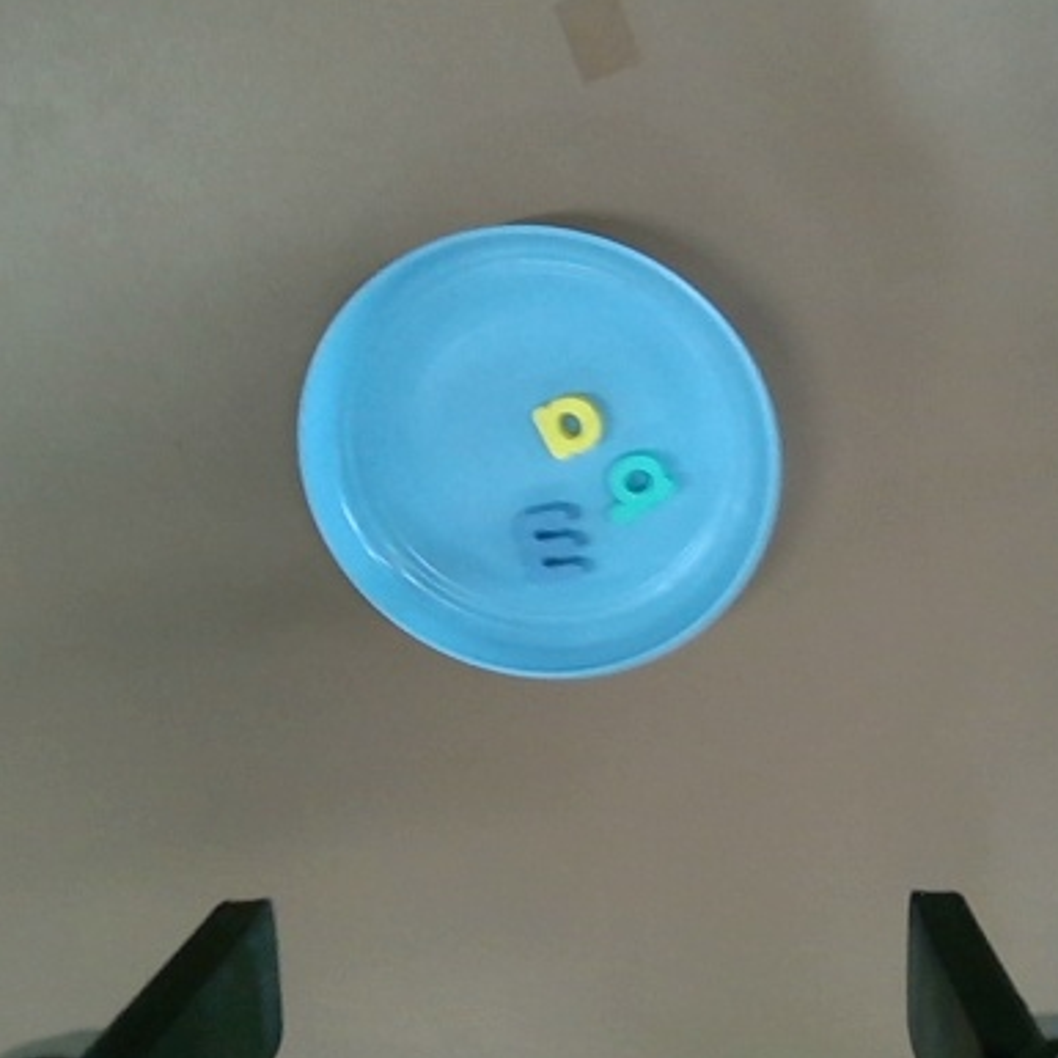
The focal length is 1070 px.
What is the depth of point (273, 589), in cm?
49.5
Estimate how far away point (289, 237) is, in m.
0.430
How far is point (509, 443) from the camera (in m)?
0.455
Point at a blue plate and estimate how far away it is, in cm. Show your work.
Pixel: (537, 432)
Endpoints: (300, 452), (779, 452)
Apparent span = 779 - 300 = 479 px
Physical span ~ 19.7 cm
Distance = focal length * physical span / apparent span = 1070 * 19.7 / 479 = 44.0 cm
